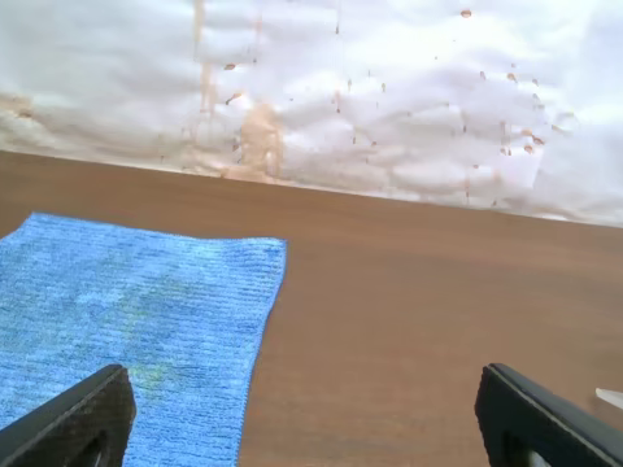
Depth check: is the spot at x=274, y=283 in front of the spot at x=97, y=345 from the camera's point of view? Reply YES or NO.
NO.
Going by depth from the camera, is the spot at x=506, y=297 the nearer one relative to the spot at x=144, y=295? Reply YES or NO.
NO.
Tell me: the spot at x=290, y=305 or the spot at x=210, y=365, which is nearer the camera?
The spot at x=210, y=365.
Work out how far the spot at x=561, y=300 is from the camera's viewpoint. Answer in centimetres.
Approx. 44.2 centimeters.
